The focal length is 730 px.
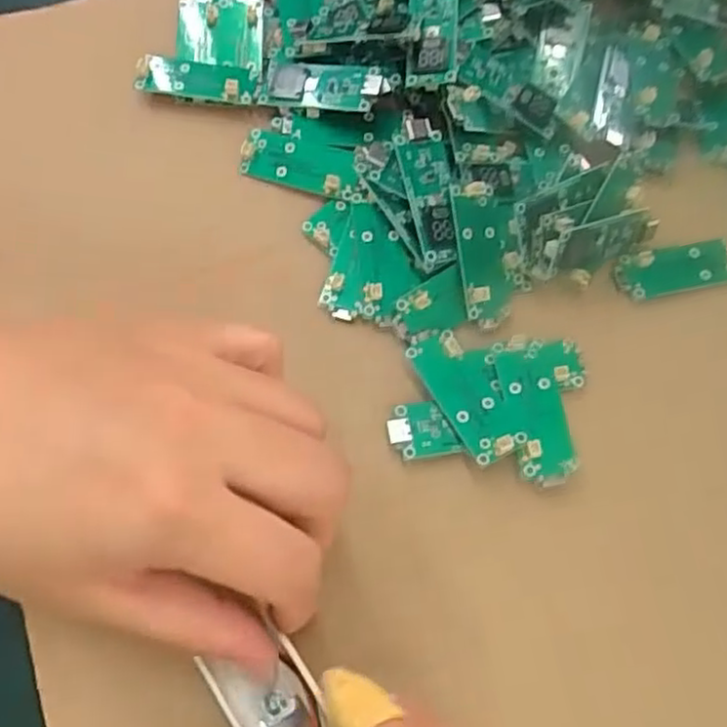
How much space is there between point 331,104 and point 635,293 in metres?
0.136

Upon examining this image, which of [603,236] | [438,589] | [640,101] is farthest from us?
[640,101]

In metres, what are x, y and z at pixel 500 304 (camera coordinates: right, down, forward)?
(0.049, -0.021, 0.259)

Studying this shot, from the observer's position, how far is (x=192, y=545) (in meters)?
0.161

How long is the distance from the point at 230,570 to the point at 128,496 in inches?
1.20

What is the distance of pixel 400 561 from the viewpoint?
22.7cm

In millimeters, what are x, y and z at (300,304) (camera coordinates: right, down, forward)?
(-23, -21, 260)

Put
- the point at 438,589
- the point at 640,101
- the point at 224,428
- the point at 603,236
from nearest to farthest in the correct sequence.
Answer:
the point at 224,428 → the point at 438,589 → the point at 603,236 → the point at 640,101

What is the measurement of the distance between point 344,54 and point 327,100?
0.021 metres

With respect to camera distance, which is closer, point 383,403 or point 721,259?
point 383,403

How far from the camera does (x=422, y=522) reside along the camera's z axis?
0.231 metres

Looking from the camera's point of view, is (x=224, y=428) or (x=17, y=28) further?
(x=17, y=28)

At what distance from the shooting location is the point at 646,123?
0.285m

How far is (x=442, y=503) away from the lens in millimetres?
234

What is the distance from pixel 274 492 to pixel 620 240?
16.4 cm

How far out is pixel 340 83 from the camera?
0.909 ft

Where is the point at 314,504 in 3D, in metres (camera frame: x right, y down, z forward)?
(-0.012, 0.036, 0.186)

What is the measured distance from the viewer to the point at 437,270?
0.847ft

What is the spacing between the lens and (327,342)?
25.5 centimetres

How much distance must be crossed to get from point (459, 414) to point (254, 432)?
0.273 ft

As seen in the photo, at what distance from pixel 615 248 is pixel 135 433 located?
7.40 inches

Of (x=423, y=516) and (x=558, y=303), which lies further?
(x=558, y=303)

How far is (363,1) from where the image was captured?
0.290 meters
